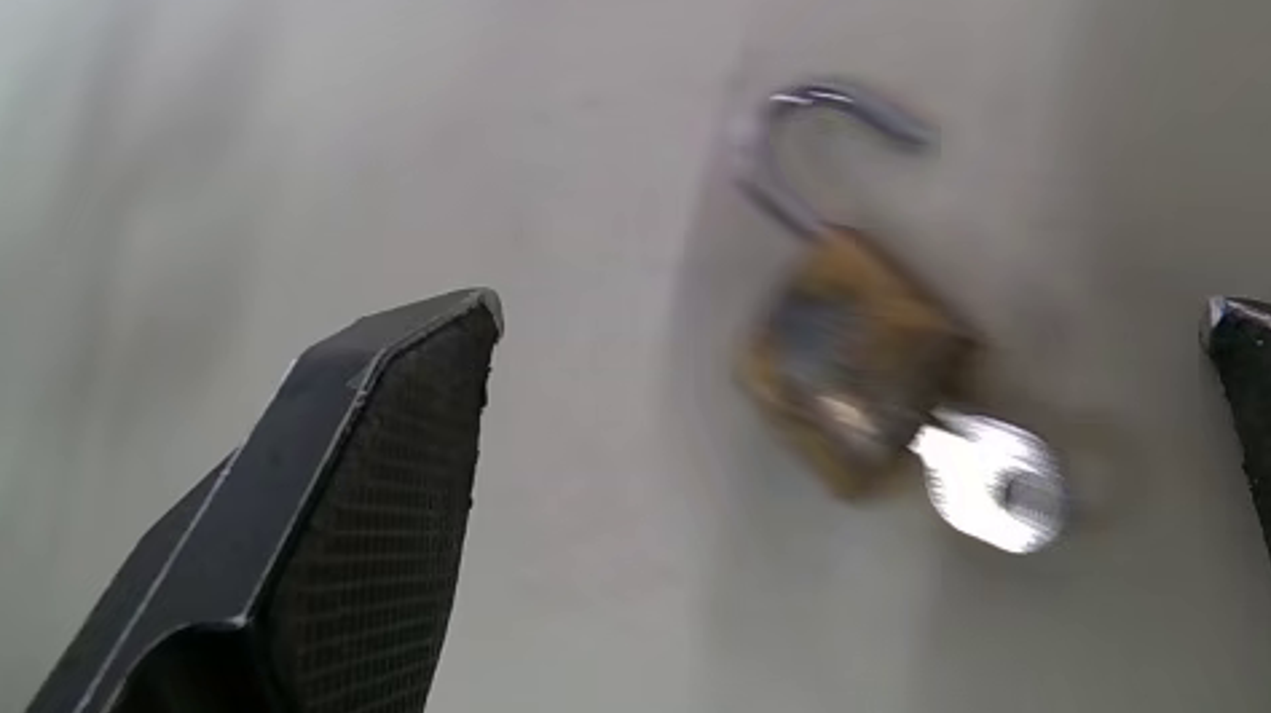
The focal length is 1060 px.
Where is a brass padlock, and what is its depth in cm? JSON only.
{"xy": [859, 355], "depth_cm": 10.8}
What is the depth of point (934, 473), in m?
0.10
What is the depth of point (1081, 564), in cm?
9.4
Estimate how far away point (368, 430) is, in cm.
7.0
